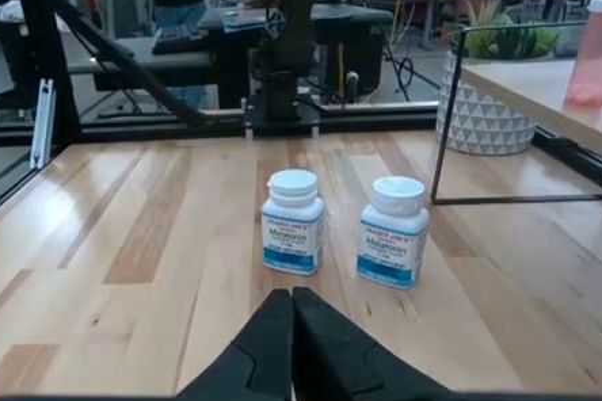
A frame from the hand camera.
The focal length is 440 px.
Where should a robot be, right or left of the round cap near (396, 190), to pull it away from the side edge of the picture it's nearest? left
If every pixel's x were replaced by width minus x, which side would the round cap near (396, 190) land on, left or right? left
